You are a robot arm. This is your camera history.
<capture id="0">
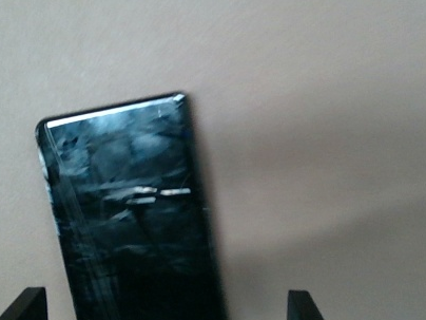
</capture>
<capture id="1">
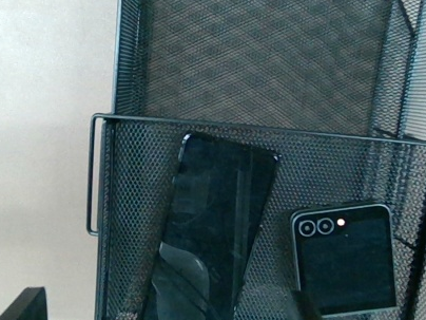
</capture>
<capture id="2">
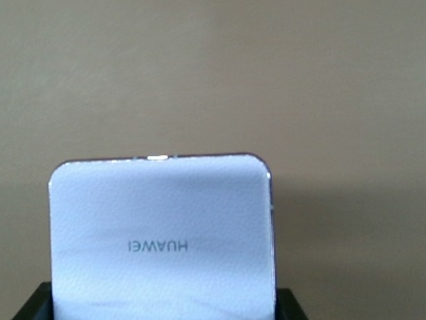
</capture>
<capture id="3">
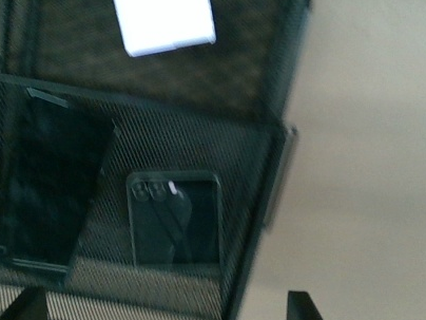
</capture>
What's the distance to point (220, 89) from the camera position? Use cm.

43.0 centimetres

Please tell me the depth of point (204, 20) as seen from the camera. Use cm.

40.5 centimetres

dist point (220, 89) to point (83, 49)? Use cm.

14.6 centimetres

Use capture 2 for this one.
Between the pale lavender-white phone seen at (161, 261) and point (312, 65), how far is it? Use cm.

16.5 centimetres

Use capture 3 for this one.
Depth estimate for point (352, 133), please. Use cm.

45.1 centimetres

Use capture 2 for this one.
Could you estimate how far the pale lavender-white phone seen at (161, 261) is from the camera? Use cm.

13.8 centimetres

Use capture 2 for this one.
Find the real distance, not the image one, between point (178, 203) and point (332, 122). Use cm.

14.5 centimetres

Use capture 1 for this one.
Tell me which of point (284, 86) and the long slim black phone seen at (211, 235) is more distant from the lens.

point (284, 86)

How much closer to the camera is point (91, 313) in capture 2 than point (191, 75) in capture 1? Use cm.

27.4 centimetres

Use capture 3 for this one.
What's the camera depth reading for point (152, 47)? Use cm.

41.1 centimetres

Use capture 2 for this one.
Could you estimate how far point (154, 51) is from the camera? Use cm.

24.3 centimetres

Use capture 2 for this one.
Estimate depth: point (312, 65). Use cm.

25.1 centimetres

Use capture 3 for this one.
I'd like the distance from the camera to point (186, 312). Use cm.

36.8 centimetres

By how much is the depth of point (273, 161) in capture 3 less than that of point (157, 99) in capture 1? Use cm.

9.7 centimetres

